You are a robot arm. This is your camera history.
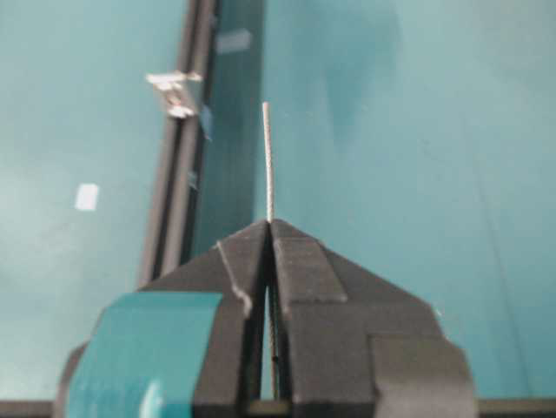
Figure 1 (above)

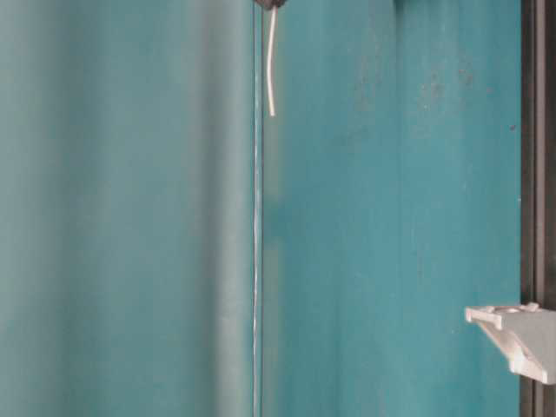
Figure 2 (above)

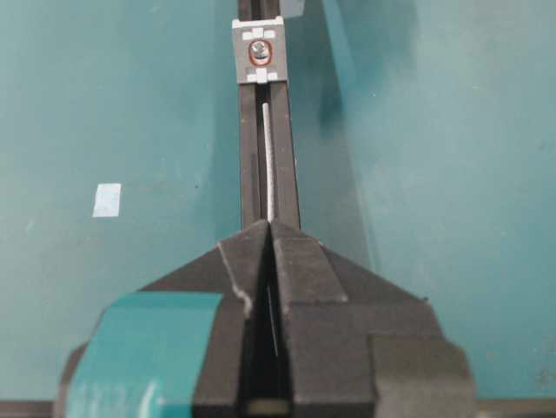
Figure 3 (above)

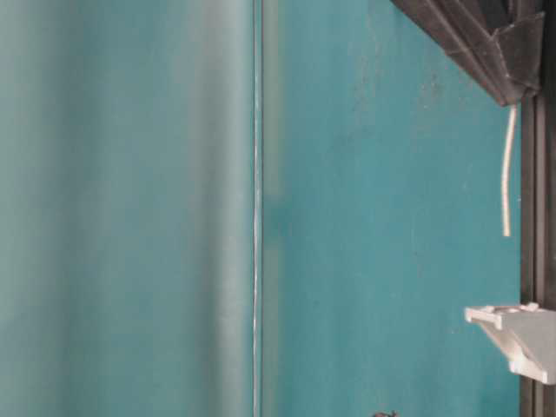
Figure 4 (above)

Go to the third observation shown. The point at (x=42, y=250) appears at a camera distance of 225 mm.
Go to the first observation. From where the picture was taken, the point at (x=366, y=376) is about 68 mm away.
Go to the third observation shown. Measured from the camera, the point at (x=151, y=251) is 224 mm away.
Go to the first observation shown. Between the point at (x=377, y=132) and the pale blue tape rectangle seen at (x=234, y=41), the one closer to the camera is the point at (x=377, y=132).
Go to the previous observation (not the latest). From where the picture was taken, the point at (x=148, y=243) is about 226 mm away.
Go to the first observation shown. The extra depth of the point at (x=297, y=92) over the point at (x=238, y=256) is 256 mm.
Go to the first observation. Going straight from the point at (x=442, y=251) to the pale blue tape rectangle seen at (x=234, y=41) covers 214 mm.
